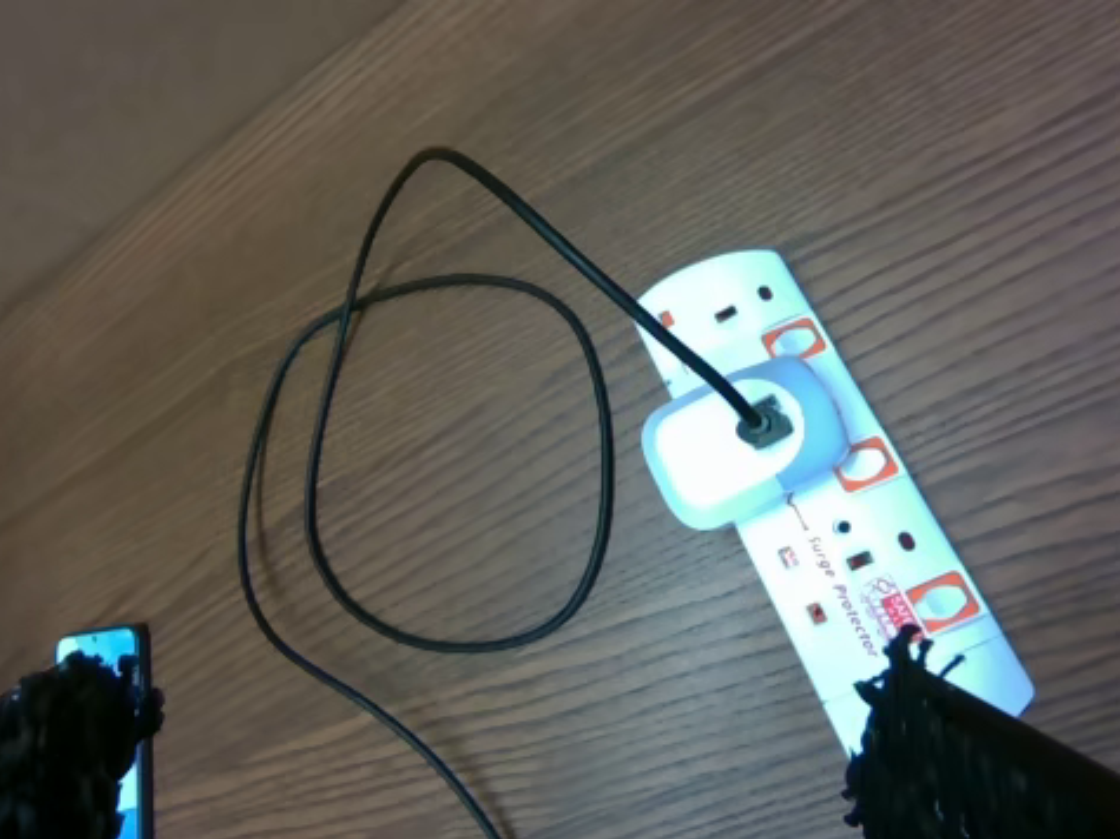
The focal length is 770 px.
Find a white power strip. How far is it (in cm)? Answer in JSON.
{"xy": [866, 576], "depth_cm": 27.7}
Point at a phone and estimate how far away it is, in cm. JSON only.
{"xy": [126, 639], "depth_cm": 45.8}
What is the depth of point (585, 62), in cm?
39.6
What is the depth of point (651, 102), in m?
0.376
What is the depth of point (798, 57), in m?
0.347
